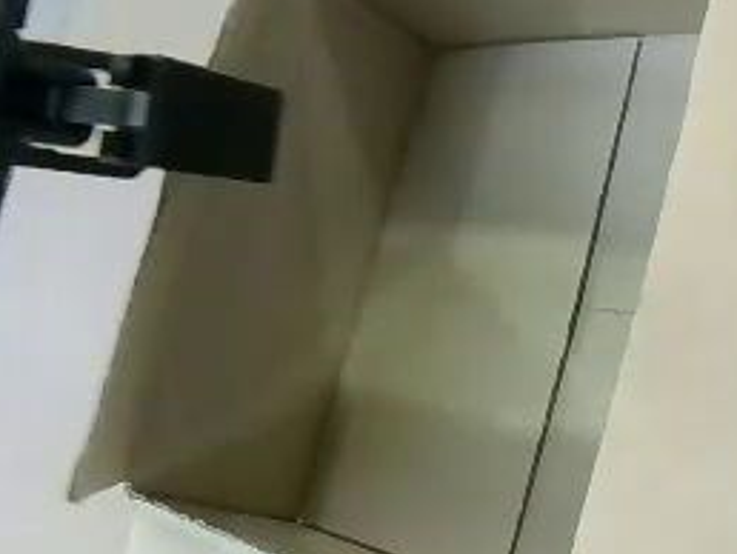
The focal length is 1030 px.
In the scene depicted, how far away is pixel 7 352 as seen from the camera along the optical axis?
28.68 inches

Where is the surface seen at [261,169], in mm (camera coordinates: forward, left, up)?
(293, 31, 30)

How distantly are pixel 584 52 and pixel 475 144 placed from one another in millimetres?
67

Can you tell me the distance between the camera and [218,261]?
433 mm

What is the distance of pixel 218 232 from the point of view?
43.1 centimetres

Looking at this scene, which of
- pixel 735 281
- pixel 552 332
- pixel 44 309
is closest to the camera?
pixel 735 281

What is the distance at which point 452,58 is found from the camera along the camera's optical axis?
0.508m

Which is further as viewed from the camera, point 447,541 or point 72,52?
point 447,541

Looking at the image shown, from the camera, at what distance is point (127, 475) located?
0.413 meters

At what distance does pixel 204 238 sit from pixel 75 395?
269 mm

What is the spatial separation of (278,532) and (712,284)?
246 millimetres

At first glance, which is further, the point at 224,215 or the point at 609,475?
the point at 224,215

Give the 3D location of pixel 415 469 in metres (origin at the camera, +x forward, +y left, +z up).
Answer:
(0.447, -0.020, -0.084)

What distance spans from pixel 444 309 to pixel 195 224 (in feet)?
0.389

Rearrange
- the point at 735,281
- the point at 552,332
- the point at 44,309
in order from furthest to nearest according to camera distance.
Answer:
the point at 44,309
the point at 552,332
the point at 735,281

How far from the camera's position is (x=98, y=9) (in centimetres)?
79.7

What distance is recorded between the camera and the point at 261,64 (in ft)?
1.449

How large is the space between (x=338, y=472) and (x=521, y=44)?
219 millimetres

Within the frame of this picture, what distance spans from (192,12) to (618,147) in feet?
1.232

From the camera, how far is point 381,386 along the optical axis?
0.473 meters

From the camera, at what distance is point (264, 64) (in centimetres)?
44.1

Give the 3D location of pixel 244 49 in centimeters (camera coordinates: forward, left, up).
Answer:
(43.3, 5.4, 9.6)

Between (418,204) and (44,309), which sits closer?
(418,204)
